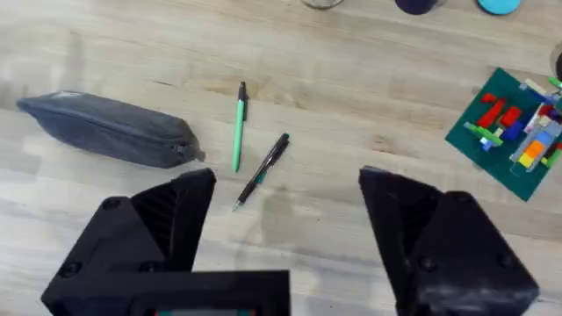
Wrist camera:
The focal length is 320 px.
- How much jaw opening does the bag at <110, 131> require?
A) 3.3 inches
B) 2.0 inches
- A) 3.3 inches
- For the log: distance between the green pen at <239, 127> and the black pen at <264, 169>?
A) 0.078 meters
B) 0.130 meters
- A) 0.078 meters
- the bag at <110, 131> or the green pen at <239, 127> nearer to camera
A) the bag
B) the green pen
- A) the bag
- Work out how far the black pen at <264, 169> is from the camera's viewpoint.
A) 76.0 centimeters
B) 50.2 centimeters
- B) 50.2 centimeters
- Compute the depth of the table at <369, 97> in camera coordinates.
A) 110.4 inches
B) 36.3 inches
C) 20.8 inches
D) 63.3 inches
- C) 20.8 inches
